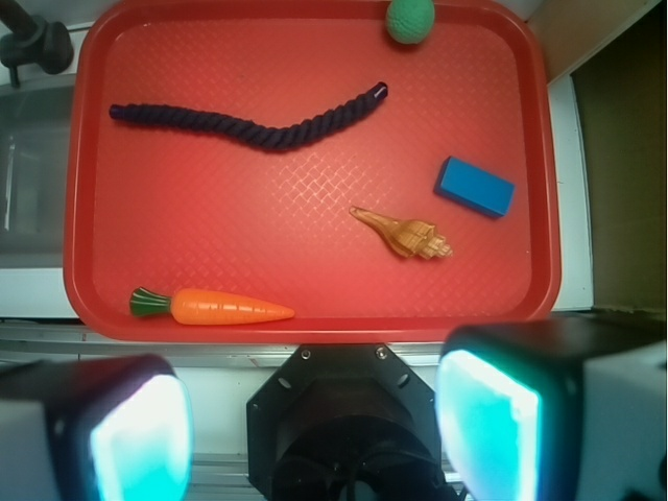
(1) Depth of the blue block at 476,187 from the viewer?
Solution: 27.7 centimetres, roughly.
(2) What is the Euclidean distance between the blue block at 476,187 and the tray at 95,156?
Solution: approx 32.1 centimetres
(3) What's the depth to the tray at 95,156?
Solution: It's roughly 28.4 centimetres from the lens.
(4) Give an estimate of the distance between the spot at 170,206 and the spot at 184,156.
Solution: I get 4.4 centimetres.
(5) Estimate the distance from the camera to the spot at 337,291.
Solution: Depth: 28.0 centimetres.
